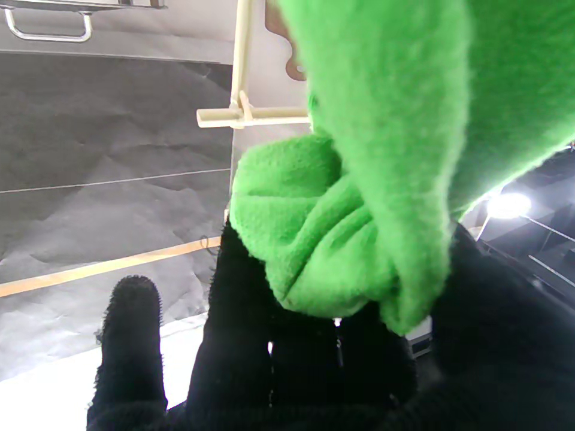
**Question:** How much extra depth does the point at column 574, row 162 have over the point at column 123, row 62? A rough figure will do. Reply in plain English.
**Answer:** Something like 151 in.

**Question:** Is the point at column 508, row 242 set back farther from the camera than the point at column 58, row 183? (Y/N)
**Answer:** Y

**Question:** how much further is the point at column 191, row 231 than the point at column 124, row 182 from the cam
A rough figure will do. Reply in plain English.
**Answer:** 4 in, approximately.

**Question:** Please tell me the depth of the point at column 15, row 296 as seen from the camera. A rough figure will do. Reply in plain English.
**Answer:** I'd say 20 in.

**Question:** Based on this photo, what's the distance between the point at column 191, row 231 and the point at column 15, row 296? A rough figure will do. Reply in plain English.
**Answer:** Estimated: 11 in.

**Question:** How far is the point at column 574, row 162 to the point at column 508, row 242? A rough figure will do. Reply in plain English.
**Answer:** Roughly 59 in.

